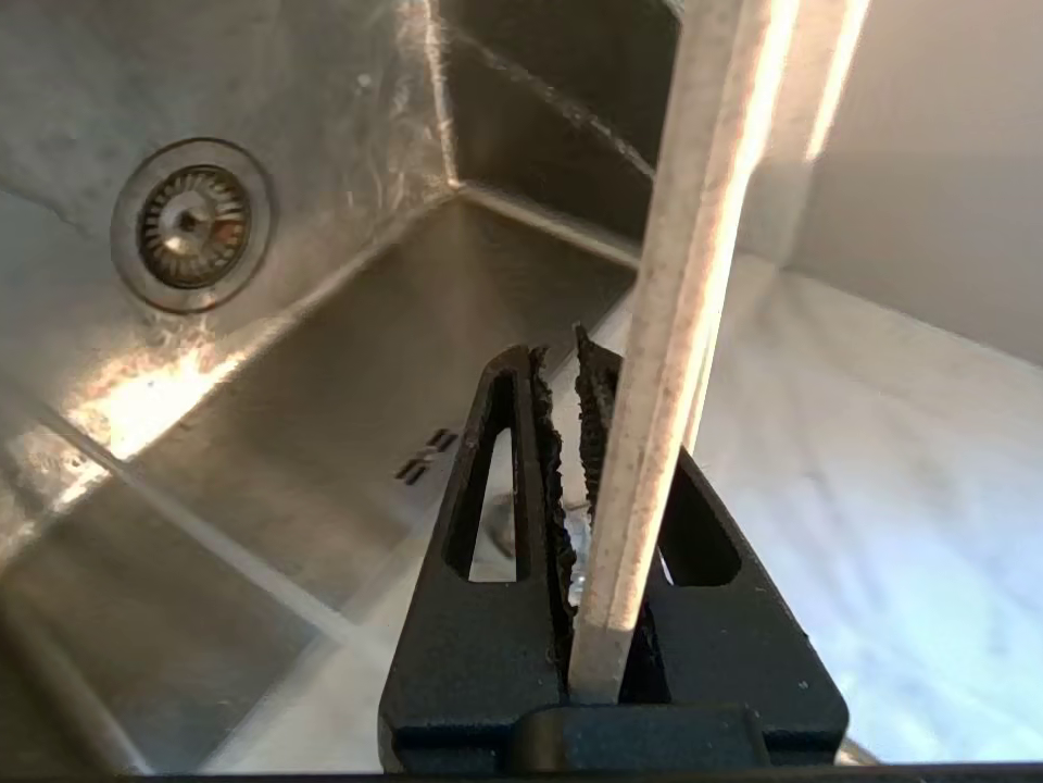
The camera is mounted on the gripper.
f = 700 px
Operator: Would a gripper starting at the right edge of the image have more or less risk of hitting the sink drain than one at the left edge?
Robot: less
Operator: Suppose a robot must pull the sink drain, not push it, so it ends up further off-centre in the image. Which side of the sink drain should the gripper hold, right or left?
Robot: left
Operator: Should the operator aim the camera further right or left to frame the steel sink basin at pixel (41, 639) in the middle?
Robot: left
